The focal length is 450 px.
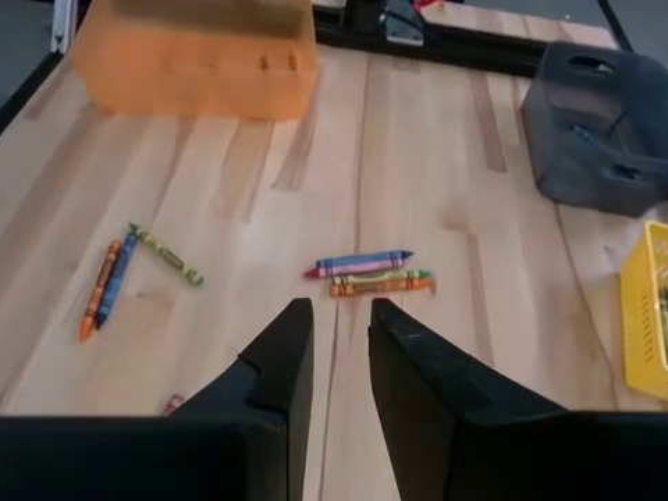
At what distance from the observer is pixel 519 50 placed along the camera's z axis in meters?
0.655

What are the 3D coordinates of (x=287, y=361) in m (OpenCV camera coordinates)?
(-0.008, 0.018, 0.073)

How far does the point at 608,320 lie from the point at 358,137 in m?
0.306

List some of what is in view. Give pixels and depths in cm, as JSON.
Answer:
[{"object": "dark grey bin", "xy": [617, 125], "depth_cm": 59.5}]

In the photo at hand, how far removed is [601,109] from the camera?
0.609 metres

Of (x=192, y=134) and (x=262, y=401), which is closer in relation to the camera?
(x=262, y=401)

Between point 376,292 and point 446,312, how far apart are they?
0.062m

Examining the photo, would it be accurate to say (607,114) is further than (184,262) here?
Yes

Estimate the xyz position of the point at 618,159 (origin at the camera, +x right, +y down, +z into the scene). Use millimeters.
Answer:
(268, -86, 440)

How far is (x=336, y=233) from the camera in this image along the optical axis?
16.87 inches

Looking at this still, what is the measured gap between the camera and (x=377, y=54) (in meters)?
0.622

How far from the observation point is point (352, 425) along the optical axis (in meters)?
0.328

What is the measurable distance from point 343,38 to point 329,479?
542 mm

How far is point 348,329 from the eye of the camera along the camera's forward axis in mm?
373

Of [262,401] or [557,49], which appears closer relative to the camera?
[262,401]

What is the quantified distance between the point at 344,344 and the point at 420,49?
44.7cm

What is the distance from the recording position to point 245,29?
0.593m

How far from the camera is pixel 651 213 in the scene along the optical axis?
0.508m
